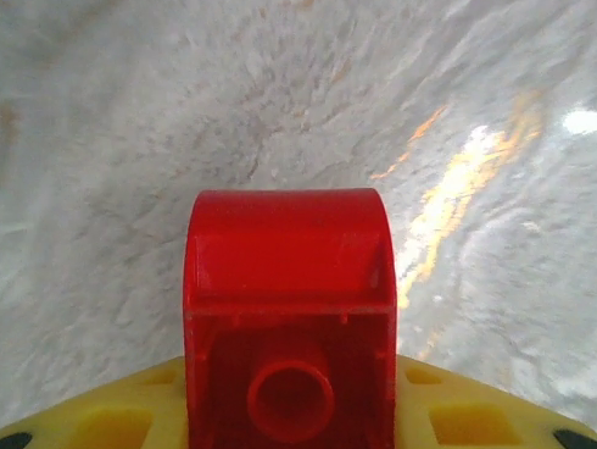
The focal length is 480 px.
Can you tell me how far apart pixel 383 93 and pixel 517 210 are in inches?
2.04

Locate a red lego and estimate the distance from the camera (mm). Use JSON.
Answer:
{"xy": [289, 326], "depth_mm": 76}

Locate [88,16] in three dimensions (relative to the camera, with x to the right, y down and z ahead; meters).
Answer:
(-0.055, -0.054, 0.119)

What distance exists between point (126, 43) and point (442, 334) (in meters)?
0.120

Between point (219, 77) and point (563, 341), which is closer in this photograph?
point (219, 77)

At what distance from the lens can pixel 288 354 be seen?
0.071 m

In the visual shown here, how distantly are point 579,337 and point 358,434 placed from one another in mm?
103

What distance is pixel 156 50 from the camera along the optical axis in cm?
12.3

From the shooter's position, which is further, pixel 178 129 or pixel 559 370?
pixel 559 370

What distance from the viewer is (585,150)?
0.455 ft

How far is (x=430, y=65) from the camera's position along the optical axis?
5.13 inches

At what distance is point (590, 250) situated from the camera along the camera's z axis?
0.471 ft

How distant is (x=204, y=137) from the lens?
0.127 metres

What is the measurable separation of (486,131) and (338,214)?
0.079m

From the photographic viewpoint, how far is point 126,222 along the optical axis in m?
0.129

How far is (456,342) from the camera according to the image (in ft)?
0.472

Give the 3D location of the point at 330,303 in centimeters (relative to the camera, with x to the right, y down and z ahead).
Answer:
(0.5, 1.1, 7.1)

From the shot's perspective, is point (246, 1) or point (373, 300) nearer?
point (373, 300)
